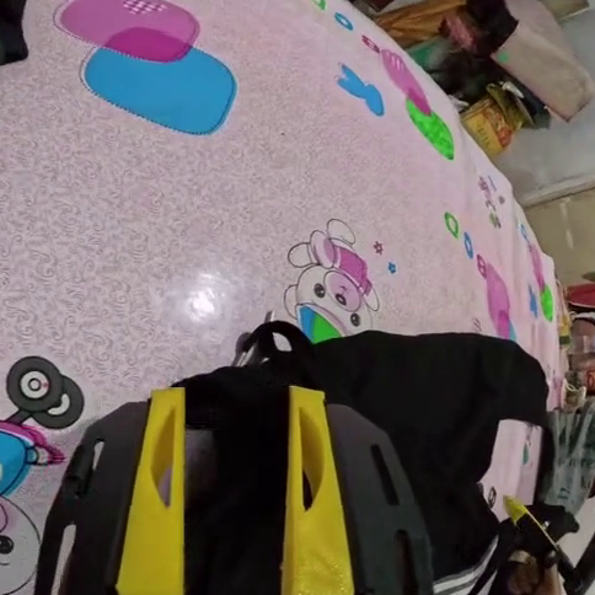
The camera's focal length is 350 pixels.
**Tell me how far into the scene the spot at (x=268, y=256) sits, measured from the camera. (Unit: cm)**
24.7cm.

**What's the distance to the spot at (x=169, y=291) from the camera position, in cm?**
19.4cm.

**Can you tell how far the spot at (x=92, y=234) is from the camera, in cm?**
17.4cm.

**What's the distance to the spot at (x=342, y=171) from the camera position, in cm?**
32.7cm.

**Is it the spot at (x=171, y=150) or the spot at (x=264, y=178) that's farther from the camera?**
The spot at (x=264, y=178).

**What's the distance from my viewpoint to the spot at (x=342, y=291), in cm?**
28.6cm.

